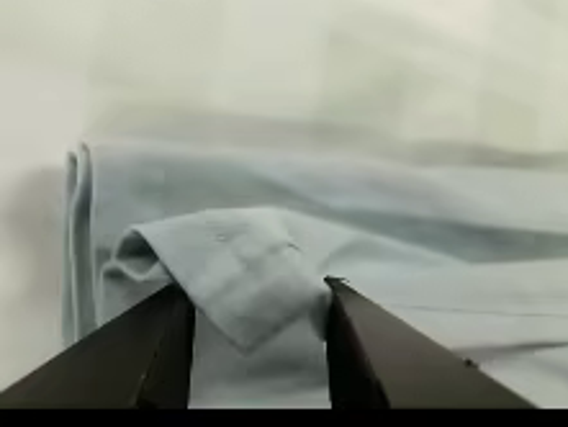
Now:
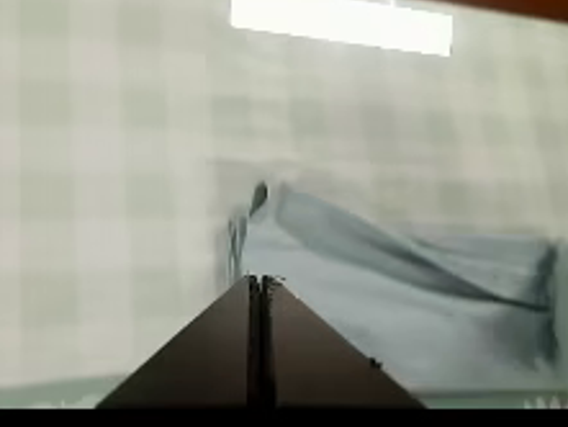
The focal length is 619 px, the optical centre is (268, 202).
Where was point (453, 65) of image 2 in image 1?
out of view
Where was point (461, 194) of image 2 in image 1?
out of view
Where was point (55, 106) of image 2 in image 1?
out of view
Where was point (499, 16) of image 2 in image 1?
out of view
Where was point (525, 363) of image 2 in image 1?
out of view
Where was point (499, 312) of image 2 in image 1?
out of view
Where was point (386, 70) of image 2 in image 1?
out of view
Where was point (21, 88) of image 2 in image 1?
out of view
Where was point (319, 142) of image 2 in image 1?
out of view
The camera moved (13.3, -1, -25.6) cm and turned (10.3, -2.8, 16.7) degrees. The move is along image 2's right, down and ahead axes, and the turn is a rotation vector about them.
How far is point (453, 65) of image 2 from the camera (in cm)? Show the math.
In image 1: out of view, so can't triangulate
Depth ≈ 66.9 cm
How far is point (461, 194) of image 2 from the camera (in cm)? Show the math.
In image 1: out of view, so can't triangulate
Depth ≈ 62.3 cm
